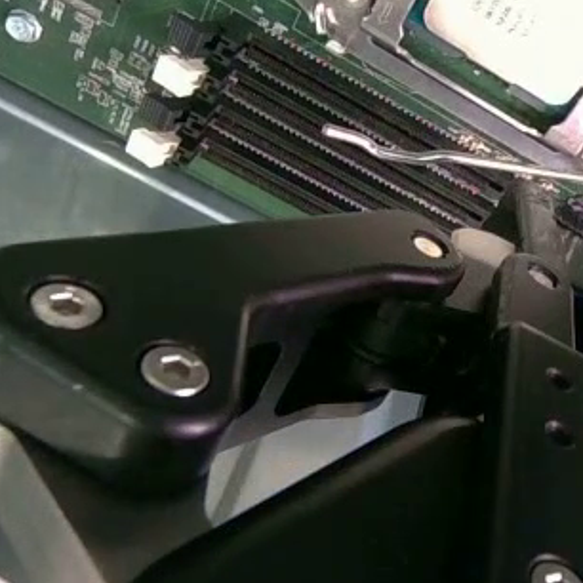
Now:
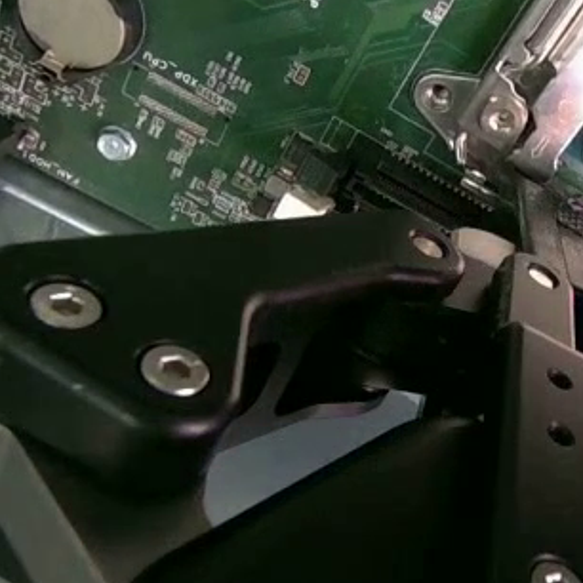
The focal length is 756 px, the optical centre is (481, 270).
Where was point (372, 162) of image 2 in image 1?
[242, 33]
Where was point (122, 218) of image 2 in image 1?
[35, 98]
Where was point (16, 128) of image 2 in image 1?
out of view
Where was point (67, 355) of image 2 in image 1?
on the gripper
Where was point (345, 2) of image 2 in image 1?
out of view
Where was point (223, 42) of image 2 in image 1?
out of view
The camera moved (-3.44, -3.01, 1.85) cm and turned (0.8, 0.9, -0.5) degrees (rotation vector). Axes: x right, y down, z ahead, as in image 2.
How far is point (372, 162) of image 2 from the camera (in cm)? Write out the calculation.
Match in image 1: (242, 33)
Lens distortion: small
With the camera's turn undone = (242, 33) rotated by (-0.8, -0.9, 0.5) degrees = (232, 41)
Shift in x = 232 − 372 = -140 px
Pixels from centre = 232 − 481 = -249 px
Depth = (focal length × move right − pixels from centre × move ahead) / shift = (756 × (-3.44) − (-249) × 1.85) / (-140) = (-2600.64 − (-460.65)) / (-140) = -2139.99 / (-140) = 15.3 cm
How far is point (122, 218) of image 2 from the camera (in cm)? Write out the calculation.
Match in image 1: (35, 98)
Lens distortion: small
With the camera's turn undone = (35, 98) rotated by (-0.8, -0.9, 0.5) degrees = (22, 104)
Shift in y = 104 − 218 = -114 px
Pixels from centre = 104 − 270 = -166 px
Depth = (focal length × move down − pixels from centre × move ahead) / shift = (756 × (-3.01) − (-166) × 1.85) / (-114) = (-2275.56 − (-307.1)) / (-114) = -1968.46 / (-114) = 17.3 cm
